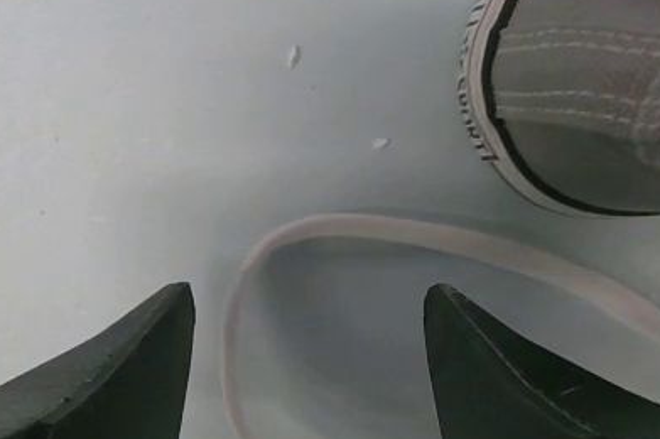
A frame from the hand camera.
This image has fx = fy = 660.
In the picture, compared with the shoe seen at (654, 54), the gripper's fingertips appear lower.
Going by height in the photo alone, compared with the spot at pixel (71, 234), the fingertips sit lower.
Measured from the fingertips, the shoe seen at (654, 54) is 3 inches away.
